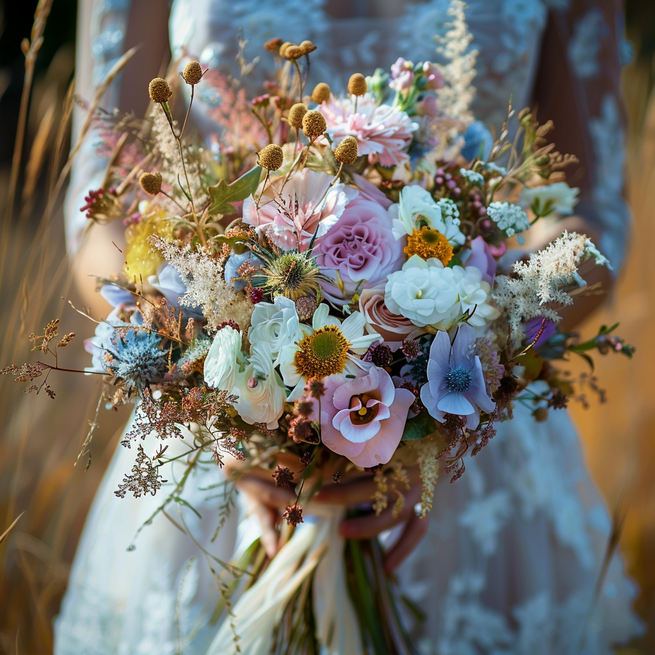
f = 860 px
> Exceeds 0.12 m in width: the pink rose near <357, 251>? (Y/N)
N
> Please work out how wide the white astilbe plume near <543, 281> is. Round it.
0.04 m
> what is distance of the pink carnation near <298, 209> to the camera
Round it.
0.52 m
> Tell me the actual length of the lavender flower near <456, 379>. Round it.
0.06 m
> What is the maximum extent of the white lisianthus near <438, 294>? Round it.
0.07 m
